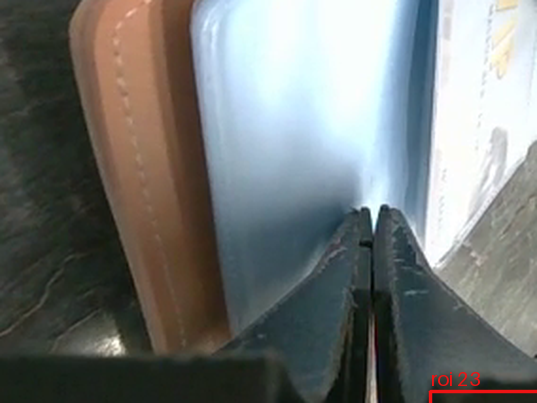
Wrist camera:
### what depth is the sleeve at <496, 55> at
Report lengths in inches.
6.0

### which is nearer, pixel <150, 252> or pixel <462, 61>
pixel <150, 252>

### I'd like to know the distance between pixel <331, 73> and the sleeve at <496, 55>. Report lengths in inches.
2.2

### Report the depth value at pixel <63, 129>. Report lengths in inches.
3.8

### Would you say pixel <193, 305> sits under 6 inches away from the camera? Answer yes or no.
Yes.

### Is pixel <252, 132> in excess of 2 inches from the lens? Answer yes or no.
Yes.

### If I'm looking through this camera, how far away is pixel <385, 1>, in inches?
4.6

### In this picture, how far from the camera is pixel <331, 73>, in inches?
4.4

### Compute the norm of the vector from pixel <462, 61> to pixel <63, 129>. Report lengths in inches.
3.0

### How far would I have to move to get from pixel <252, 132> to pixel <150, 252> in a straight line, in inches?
0.8

